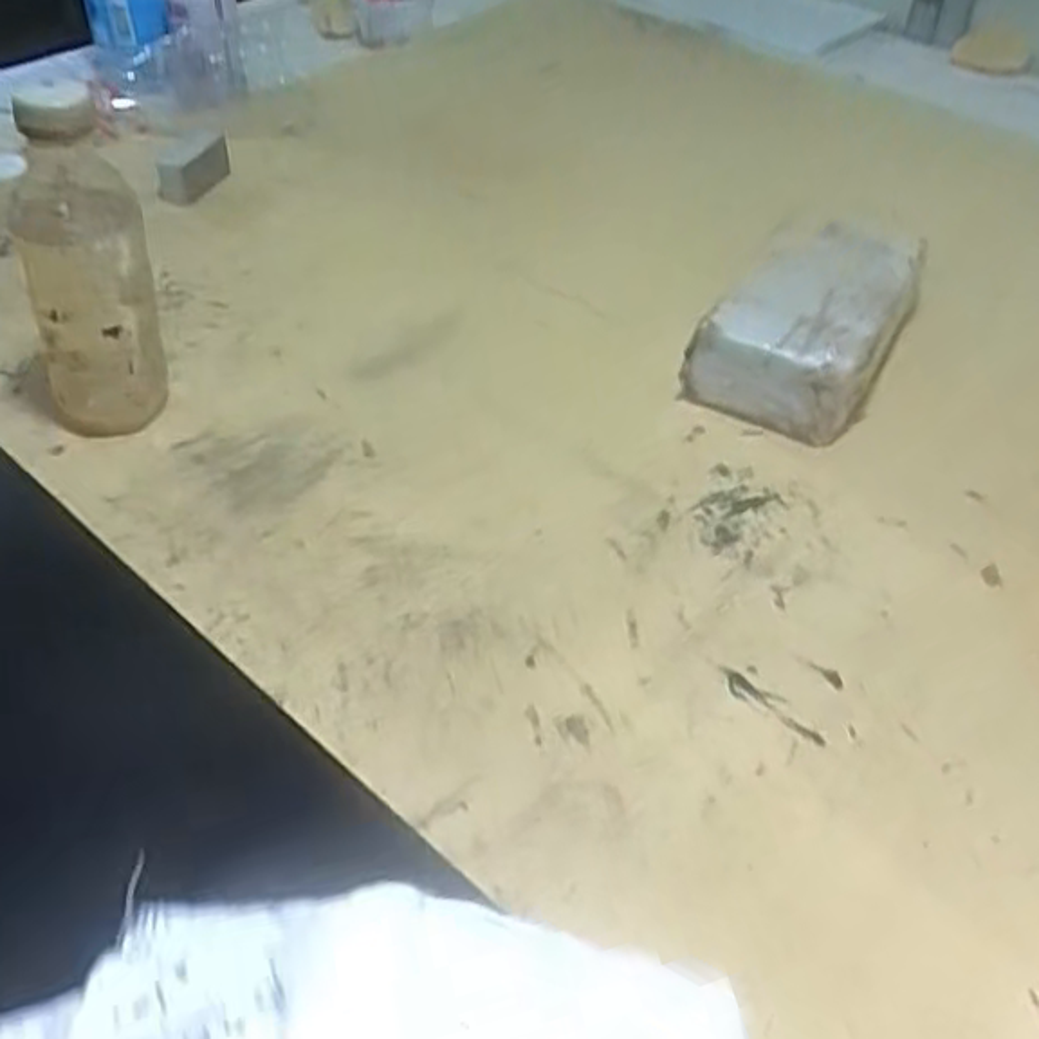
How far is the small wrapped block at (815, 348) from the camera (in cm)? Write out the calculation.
Endpoints: (855, 225), (750, 422)
Physical size ≈ 15.2 cm
Apparent size = sqrt((855 - 750)^2 + (422 - 225)^2) = 223 px
Focal length ≈ 1080 px
Distance = focal length * physical size / apparent size = 1080 * 15.2 / 223 = 73.6 cm
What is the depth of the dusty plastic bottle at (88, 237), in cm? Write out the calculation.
Endpoints: (47, 83), (117, 435)
Physical size ≈ 21.1 cm
Apparent size = sqrt((117 - 47)^2 + (435 - 83)^2) = 359 px
Distance = focal length * physical size / apparent size = 1080 * 21.1 / 359 = 63.5 cm
